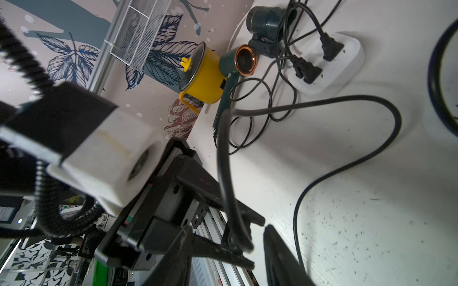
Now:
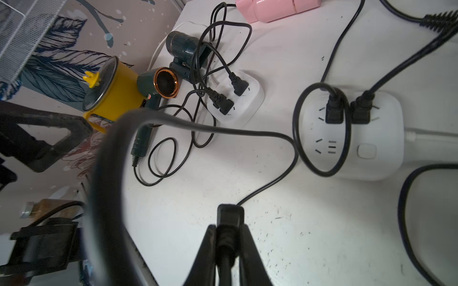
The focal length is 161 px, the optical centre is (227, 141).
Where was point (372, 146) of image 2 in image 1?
out of view
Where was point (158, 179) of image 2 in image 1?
[235, 149]
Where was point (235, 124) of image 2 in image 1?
[324, 92]
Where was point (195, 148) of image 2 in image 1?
[272, 122]
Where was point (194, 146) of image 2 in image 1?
[270, 120]
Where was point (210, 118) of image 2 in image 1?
[290, 91]
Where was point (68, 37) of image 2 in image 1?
[170, 31]
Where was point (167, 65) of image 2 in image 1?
[246, 43]
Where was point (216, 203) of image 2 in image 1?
[293, 176]
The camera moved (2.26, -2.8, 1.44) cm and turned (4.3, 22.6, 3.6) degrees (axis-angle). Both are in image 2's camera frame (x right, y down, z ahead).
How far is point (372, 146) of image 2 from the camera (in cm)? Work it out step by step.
Match in image 1: out of view, so can't triangulate
Estimated depth ≈ 17.6 cm
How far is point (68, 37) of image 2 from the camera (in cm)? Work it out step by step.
Match in image 1: (170, 31)
Lens distortion: small, but non-square pixels can throw off triangulation
Estimated depth ≈ 47.9 cm
